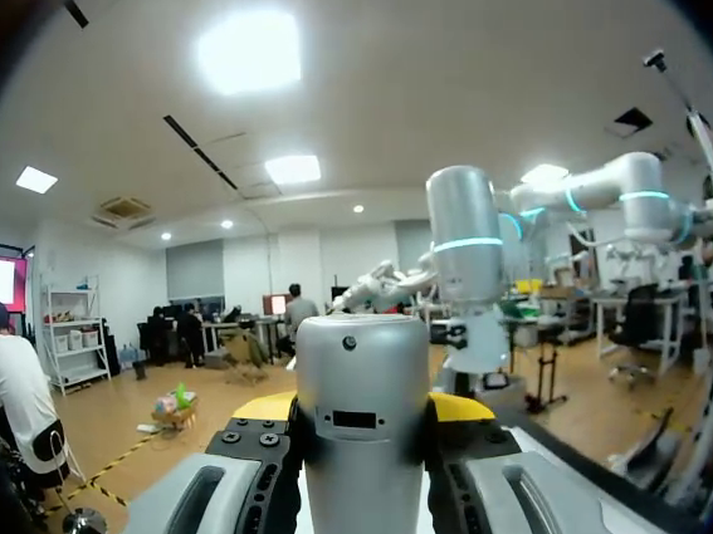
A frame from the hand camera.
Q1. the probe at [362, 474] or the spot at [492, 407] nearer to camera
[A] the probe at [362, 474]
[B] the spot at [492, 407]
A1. [A]

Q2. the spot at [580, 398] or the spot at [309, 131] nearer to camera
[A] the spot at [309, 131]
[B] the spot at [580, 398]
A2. [B]

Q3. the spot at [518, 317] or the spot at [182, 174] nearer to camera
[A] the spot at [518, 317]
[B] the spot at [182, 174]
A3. [A]

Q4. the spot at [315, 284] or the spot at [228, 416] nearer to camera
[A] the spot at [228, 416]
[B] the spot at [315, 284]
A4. [A]

